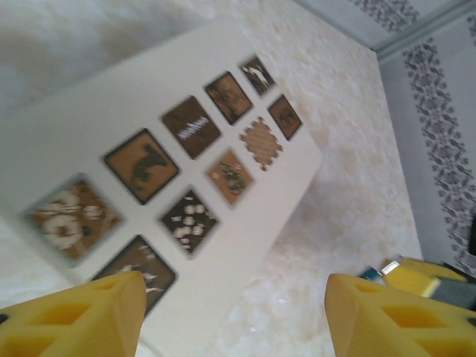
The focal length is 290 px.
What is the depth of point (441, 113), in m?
0.661
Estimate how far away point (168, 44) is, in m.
0.223
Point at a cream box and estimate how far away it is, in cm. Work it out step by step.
Position in the image: (149, 111)
Opposite edges: (78, 83), (261, 257)
Size in the image = √((261 − 78)² + (257 − 83)²) = 253 px
Actual size ≈ 17.6 cm
Depth = focal length × actual size / size in the image = 290 × 17.6 / 253 = 20.2 cm
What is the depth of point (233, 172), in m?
0.234
